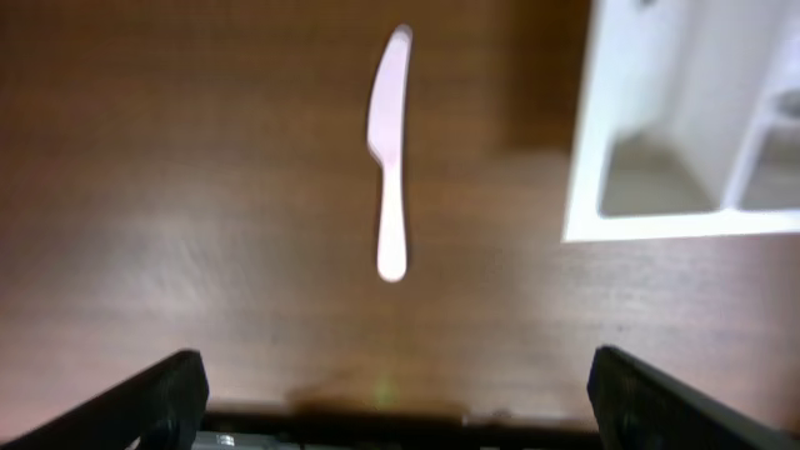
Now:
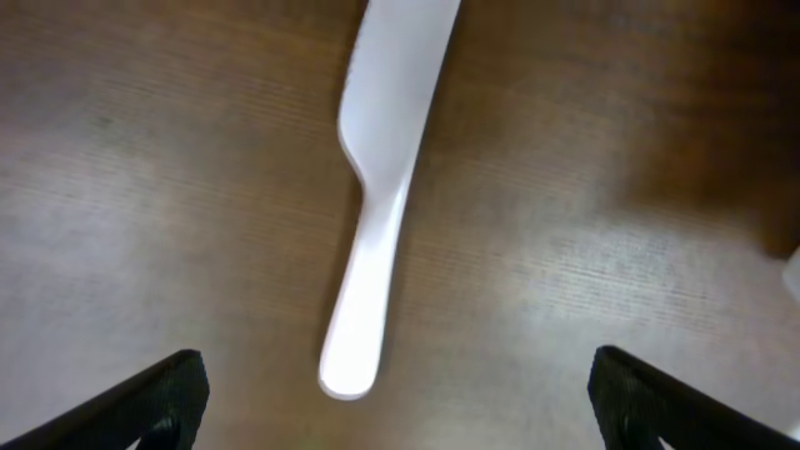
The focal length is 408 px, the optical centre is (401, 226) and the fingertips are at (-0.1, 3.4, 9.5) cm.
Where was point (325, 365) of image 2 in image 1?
[380, 261]
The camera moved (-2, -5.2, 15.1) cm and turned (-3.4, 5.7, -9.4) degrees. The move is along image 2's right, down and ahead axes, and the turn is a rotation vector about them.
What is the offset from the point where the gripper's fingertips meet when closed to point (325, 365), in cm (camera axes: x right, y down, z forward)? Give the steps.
Same point in image 1: (380, 261)
Lens distortion: small
Without the rotation = (380, 261) rotated by (3.4, -5.7, 9.4) degrees = (336, 230)
Parallax in y = 230 − 365 = -135 px
Pixels from centre = 230 − 226 = 4 px
Depth = (focal length × move down − pixels from centre × move ahead) ÷ parallax = (408 × (-5.2) − 4 × 15.1) ÷ (-135) = (-2121.6 − 60.4) ÷ (-135) = -2182 ÷ (-135) = 16.2 cm
Right of the camera = (x − centre x) × depth ÷ focal length = (325 − 401) × 16.2 ÷ 408 = -3.0 cm
Down from the camera = (y − centre y) × depth ÷ focal length = (365 − 226) × 16.2 ÷ 408 = 5.5 cm
Offset = (right, down, depth) − fingertips = (-3.0, 5.5, 16.2) − (-0.1, 3.4, 9.5) = (-2.9, 2.1, 6.7) cm
Would the fingertips close on that exact spot? no
